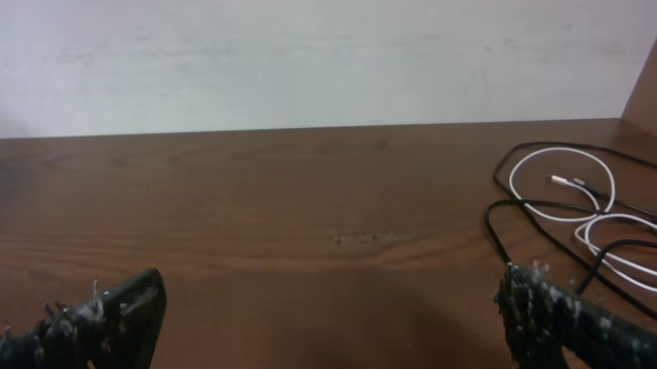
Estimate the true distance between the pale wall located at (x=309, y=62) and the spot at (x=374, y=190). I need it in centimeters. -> ~25.7 cm
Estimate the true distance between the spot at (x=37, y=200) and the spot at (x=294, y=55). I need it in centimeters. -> ~41.9 cm
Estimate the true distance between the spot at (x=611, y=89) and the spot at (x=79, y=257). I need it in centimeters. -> ~83.1 cm
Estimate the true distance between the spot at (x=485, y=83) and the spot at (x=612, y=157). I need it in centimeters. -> ~21.7 cm
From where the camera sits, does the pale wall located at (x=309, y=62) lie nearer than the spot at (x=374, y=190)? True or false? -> False
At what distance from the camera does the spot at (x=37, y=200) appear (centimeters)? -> ~43.9 cm
